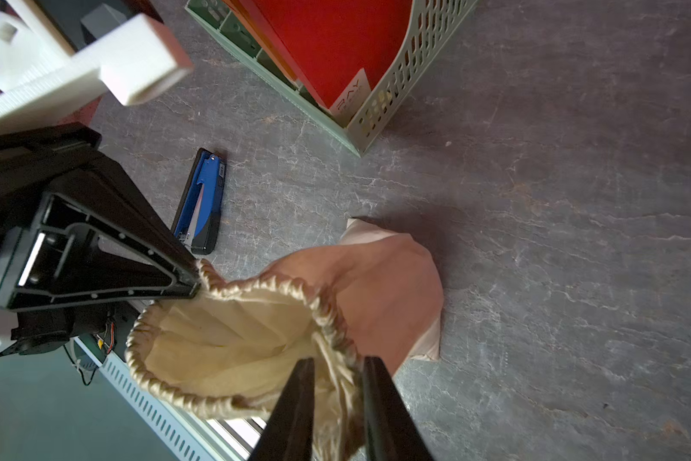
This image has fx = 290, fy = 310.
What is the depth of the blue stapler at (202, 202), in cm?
43.1
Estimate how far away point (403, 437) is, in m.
0.07
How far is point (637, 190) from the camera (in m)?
0.31
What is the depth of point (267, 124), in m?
0.46
